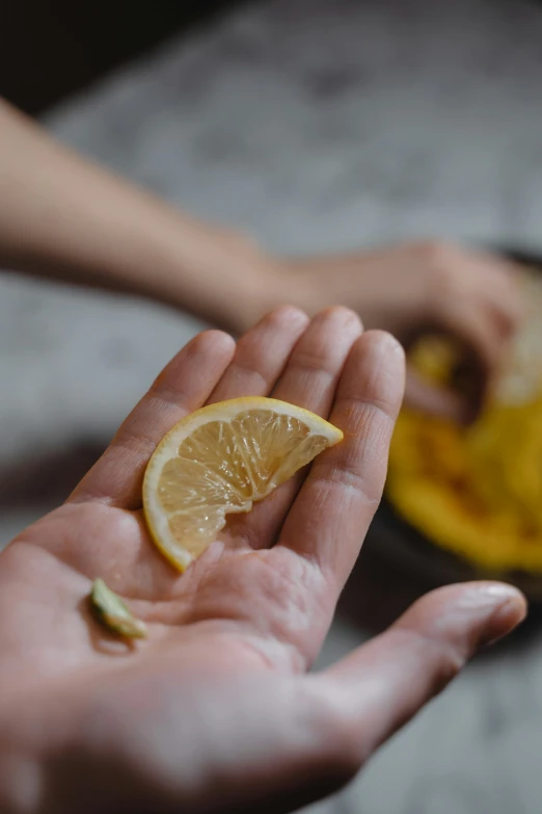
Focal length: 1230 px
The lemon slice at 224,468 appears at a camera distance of 323 millimetres.
